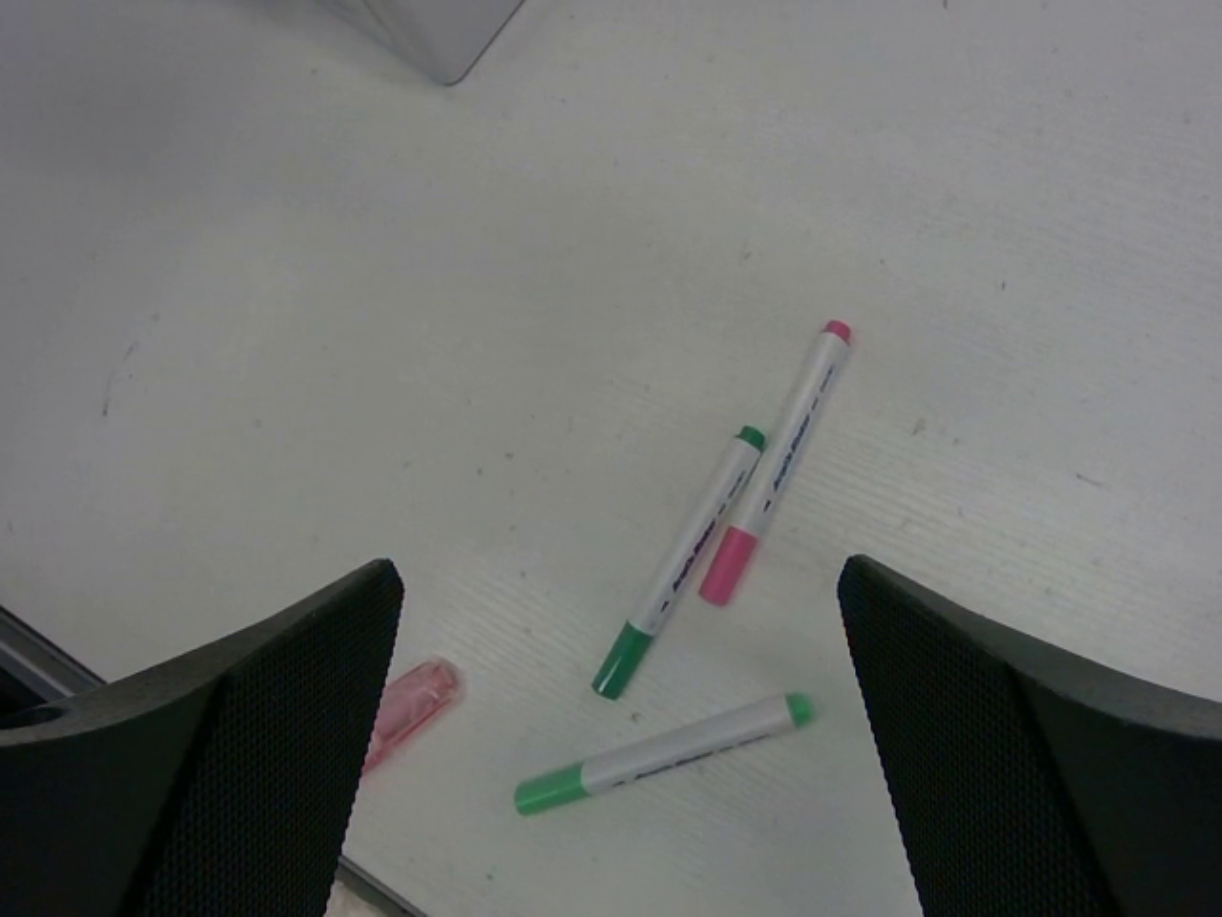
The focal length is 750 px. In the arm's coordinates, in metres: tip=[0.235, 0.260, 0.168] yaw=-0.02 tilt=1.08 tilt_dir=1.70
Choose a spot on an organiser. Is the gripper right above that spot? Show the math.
Organiser: at (440, 29)
Spot straight below the gripper: (723, 583)
Gap right in the image ≈ -0.120 m
Gap up in the image ≈ 0.250 m
Image right, in the arm's axes = (cos(yaw), sin(yaw)) = (cos(-0.02), sin(-0.02)) = (1.000, -0.020)
Image up, in the arm's axes = (-sin(yaw), cos(yaw)) = (0.020, 1.000)
Move = gap right * image right + gap up * image up = -0.120 * (1.000, -0.020) + 0.250 * (0.020, 1.000) = (-0.115, 0.252) m
New position = tip + move = (0.235, 0.260) + (-0.115, 0.252) = (0.120, 0.512) m
Distance to move = sqrt((-0.115)^2 + 0.252^2) = 0.277 m
Lined up (within 0.02 m)? 0.277 >= 0.02, so no
